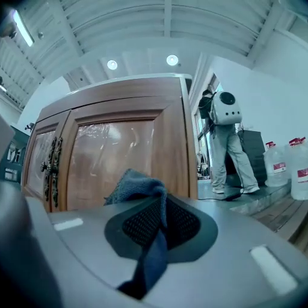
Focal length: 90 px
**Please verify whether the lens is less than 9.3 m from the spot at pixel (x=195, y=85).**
yep

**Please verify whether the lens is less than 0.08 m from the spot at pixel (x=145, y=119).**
nope

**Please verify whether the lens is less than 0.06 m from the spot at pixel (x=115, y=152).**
nope

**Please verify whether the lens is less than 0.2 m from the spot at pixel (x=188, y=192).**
yep

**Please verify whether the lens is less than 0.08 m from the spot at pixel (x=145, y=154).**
nope

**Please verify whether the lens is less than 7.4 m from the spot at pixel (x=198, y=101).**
yep

